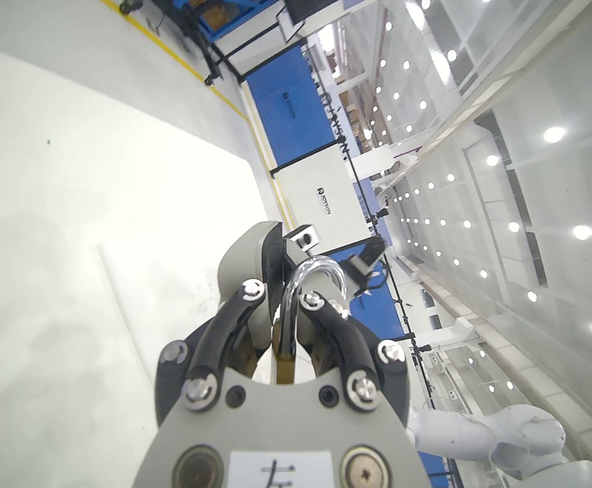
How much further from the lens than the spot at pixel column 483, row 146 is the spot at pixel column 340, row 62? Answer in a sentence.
How much farther the spot at pixel column 340, row 62 is than the spot at pixel column 483, row 146 from the camera: 1.59 m.
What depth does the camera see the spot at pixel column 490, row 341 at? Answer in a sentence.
The estimated depth of the spot at pixel column 490, row 341 from the camera is 4.87 m.
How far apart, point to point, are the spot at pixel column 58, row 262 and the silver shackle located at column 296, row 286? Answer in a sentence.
The direct distance between the spot at pixel column 58, row 262 and the silver shackle located at column 296, row 286 works out to 0.24 m.
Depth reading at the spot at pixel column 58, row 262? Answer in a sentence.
The depth of the spot at pixel column 58, row 262 is 0.20 m.
